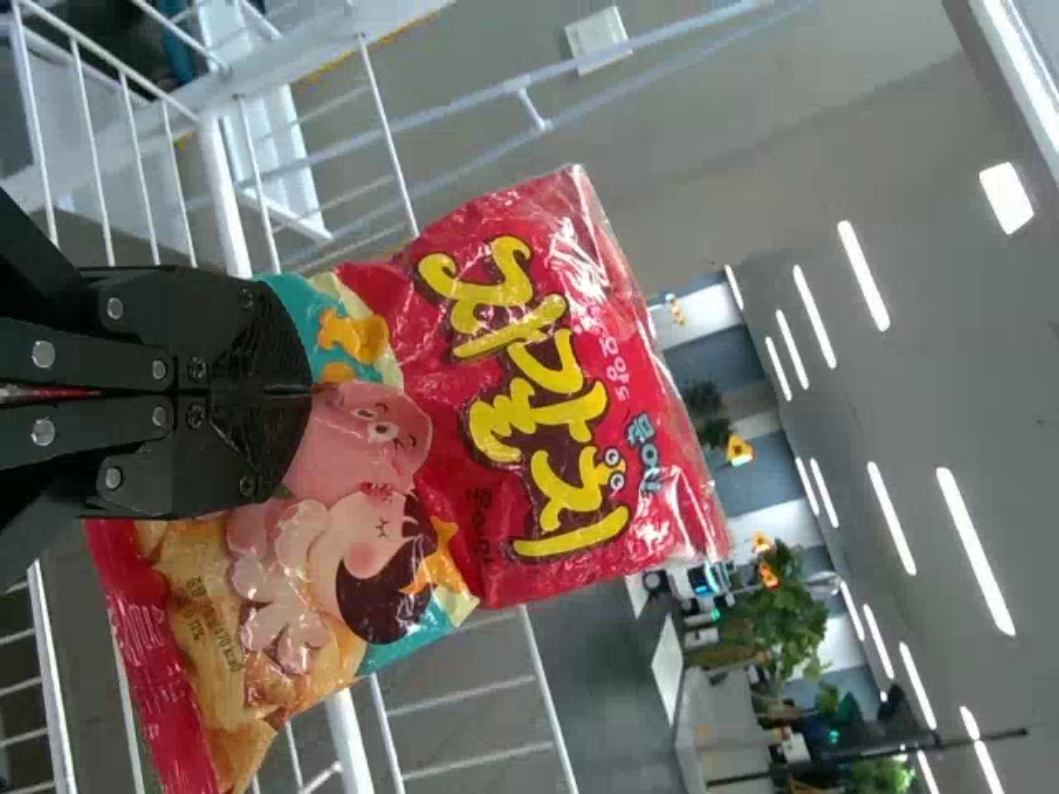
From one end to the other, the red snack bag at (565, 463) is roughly 14 cm.
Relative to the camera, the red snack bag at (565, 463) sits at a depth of 22 cm.
